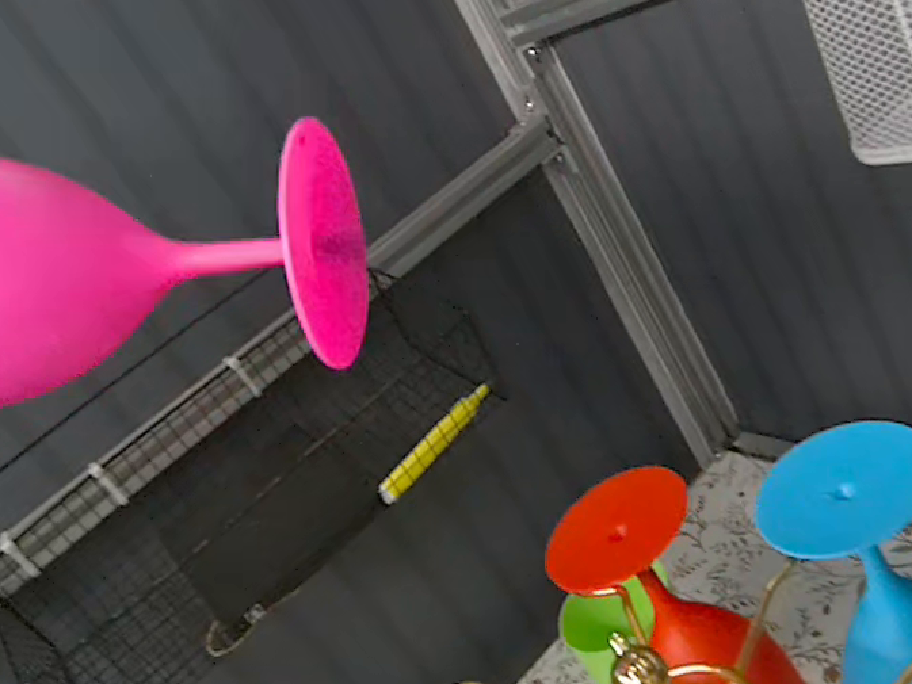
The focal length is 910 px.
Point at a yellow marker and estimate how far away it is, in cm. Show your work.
Location: (464, 412)
Opposite edges: (382, 498), (488, 386)
Span in the image = √((488 - 382)² + (498 - 386)²) = 154 px
Actual span ≈ 11.6 cm
Depth = focal length × actual span / span in the image = 910 × 11.6 / 154 = 68.5 cm
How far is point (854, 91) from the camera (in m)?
0.472
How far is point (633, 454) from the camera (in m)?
1.002
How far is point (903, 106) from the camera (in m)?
0.458
